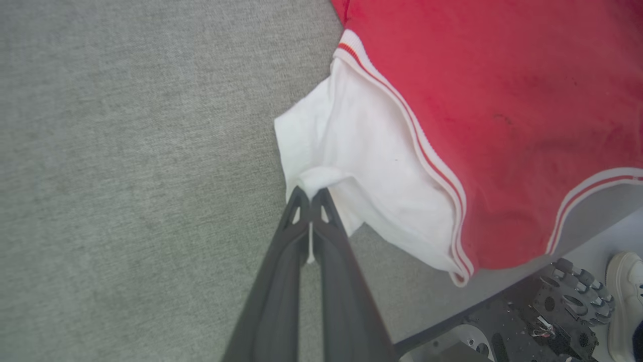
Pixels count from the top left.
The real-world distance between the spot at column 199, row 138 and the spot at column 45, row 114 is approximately 2.9 in.
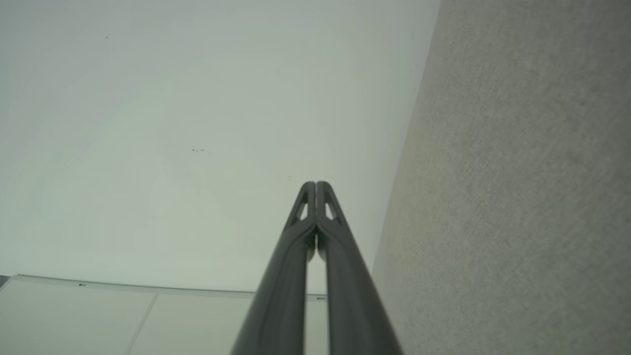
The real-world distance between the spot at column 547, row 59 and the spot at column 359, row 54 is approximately 16.3 in.
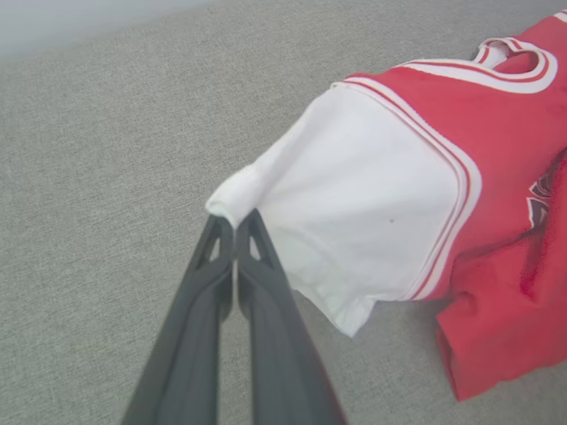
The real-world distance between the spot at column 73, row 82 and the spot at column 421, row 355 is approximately 13.9 in.
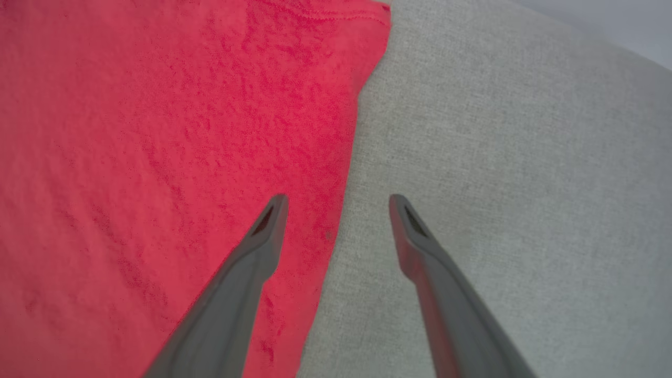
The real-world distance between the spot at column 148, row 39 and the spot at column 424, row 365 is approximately 11.5 in.
